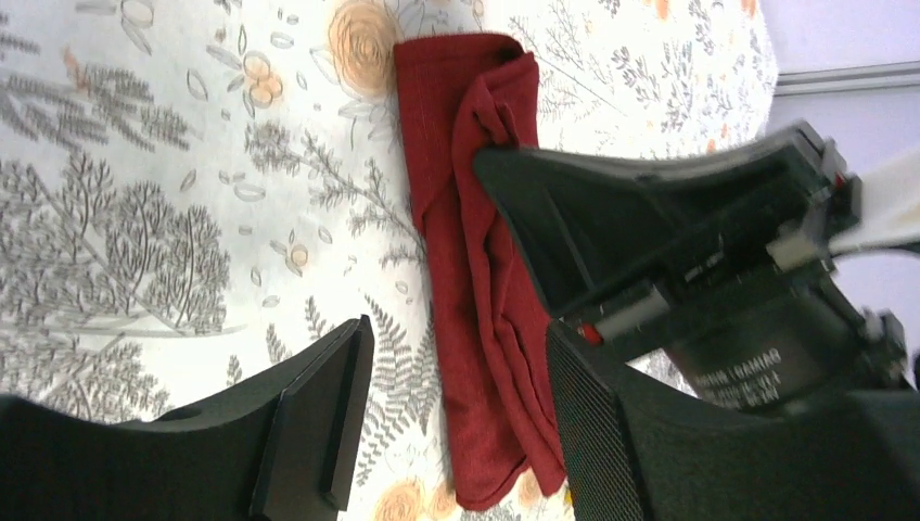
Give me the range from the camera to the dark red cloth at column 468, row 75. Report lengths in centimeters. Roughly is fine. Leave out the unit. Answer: 21
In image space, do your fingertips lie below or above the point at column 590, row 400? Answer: above
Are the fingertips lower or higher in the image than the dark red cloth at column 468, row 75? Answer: lower
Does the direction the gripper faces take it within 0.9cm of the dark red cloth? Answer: no
